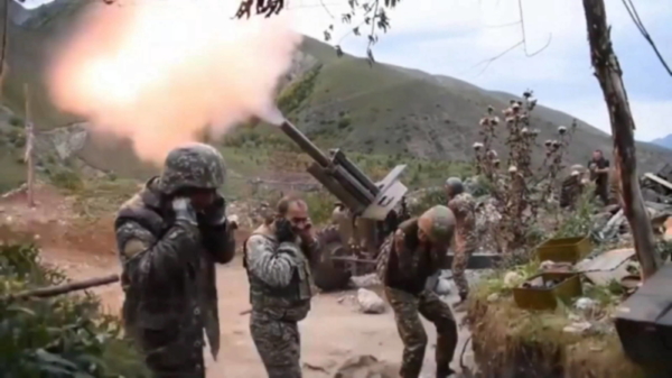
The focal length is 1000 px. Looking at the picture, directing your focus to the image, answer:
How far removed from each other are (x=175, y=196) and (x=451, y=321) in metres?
4.01

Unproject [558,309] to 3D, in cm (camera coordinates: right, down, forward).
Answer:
(154, 83, 693)

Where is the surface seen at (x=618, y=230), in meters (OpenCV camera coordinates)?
(2.69, 0.39, 9.50)

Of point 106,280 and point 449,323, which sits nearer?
point 106,280

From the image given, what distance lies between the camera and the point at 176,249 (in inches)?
165

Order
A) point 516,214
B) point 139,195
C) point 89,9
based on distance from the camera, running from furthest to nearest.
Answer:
point 516,214, point 89,9, point 139,195

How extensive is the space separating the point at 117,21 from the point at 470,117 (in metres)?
19.5

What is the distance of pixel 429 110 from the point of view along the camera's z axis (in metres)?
27.9

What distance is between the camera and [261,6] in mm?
5273

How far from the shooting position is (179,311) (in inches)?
173

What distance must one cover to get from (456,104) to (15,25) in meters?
20.4

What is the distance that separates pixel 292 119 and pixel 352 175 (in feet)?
22.4

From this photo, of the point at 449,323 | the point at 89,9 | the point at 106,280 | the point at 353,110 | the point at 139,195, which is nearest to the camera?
the point at 106,280

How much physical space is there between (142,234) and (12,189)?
1451 centimetres

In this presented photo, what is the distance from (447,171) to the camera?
22.4 m

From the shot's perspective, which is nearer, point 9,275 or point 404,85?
point 9,275

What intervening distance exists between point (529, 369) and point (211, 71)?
516 cm

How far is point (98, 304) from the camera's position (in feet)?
11.3

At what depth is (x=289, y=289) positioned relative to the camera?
571cm

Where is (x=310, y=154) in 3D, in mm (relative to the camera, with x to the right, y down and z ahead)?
(-327, -451, 12961)

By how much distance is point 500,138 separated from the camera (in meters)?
19.0

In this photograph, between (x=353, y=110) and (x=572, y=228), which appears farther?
(x=353, y=110)

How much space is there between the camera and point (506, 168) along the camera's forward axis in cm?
1306
